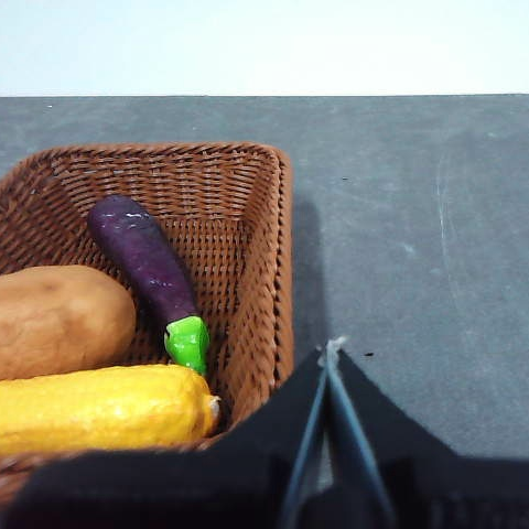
closest between the dark-purple eggplant and the tan potato = tan potato
further back: the basket or the yellow vegetable = basket
width of the dark-purple eggplant in scene (cm) = 3
